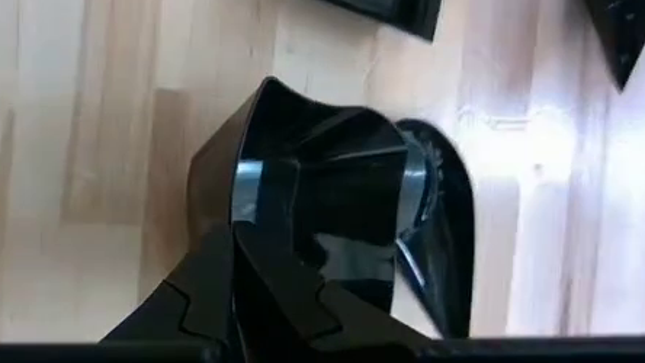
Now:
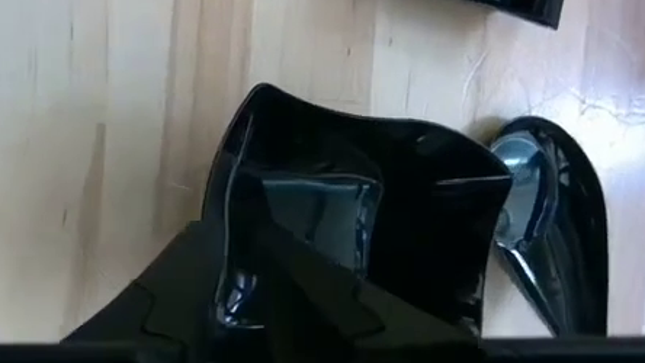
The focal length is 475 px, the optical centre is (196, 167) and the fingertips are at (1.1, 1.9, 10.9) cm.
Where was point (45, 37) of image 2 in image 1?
out of view
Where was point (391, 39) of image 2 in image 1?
[290, 47]
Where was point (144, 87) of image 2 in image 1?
[54, 79]
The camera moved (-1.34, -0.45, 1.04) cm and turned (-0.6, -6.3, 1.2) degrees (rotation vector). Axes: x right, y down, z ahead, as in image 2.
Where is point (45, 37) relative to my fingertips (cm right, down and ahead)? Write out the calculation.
Same point in image 1: out of view, so can't triangulate
Estimated depth ≈ 13.8 cm
Right of the camera = (x - centre x) · depth / focal length = (45 - 196) · 13.8 / 475 = -4.4 cm
Down from the camera = (y - centre y) · depth / focal length = (37 - 167) · 13.8 / 475 = -3.8 cm
Offset = (right, down, depth) - fingertips = (-4.4, -3.8, 13.8) - (1.1, 1.9, 10.9) = (-5.5, -5.7, 2.9) cm
If I closed now, would that point be between the fingertips? no
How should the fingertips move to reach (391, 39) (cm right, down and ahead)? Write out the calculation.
Same point in image 1: (290, 47)
Lens distortion: small
Corrected for the turn = (290, 47) rotated by (0.6, 6.3, -1.2) degrees = (343, 36)
Shift in x = 343 - 391 = -48 px
Pixels from centre = 343 - 196 = 147 px
Depth = (focal length · move right - pixels from centre · move ahead) / shift = (475 · (-1.34) - 147 · 1.04) / (-48) = (-636.5 - 152.88) / (-48) = -789.38 / (-48) = 16.4 cm
Right of the camera = (x - centre x) · depth / focal length = (391 - 196) · 16.4 / 475 = 6.7 cm
Down from the camera = (y - centre y) · depth / focal length = (39 - 167) · 16.4 / 475 = -4.4 cm
Offset = (right, down, depth) - fingertips = (6.7, -4.4, 16.4) - (1.1, 1.9, 10.9) = (5.6, -6.3, 5.5) cm
If I closed now, would that point be between the fingertips? no
